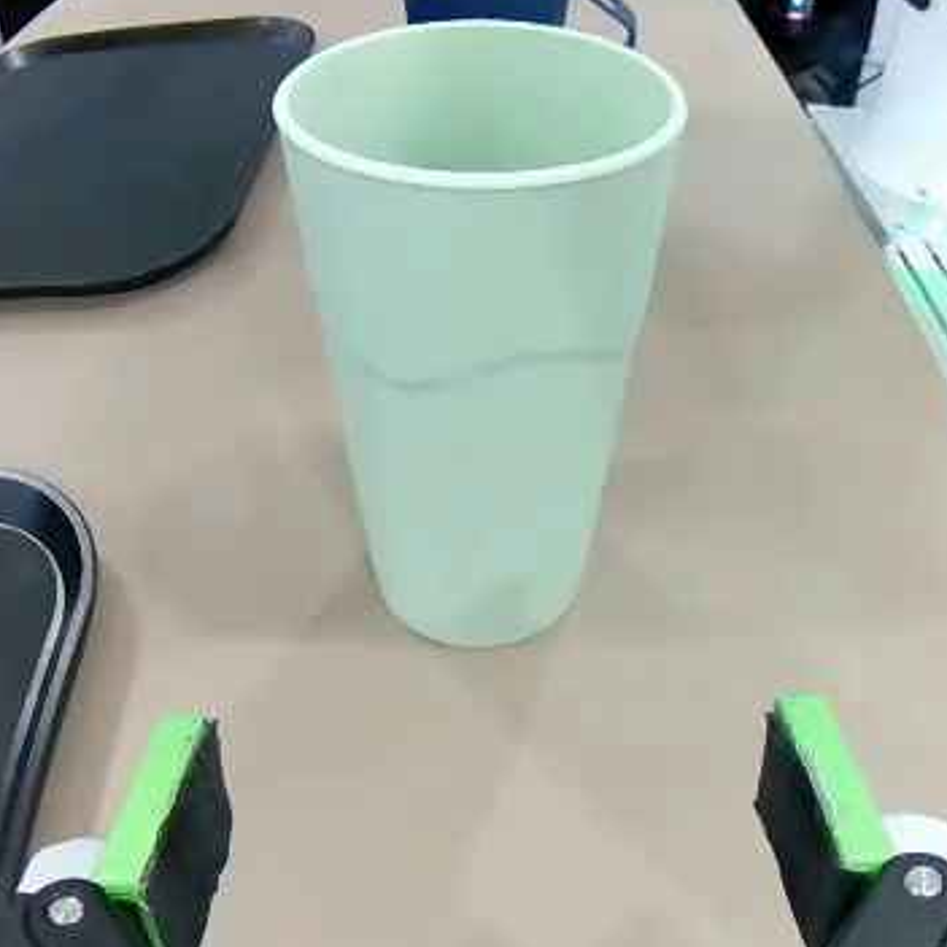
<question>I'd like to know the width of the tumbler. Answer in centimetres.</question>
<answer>I'd estimate 7.5 cm.</answer>
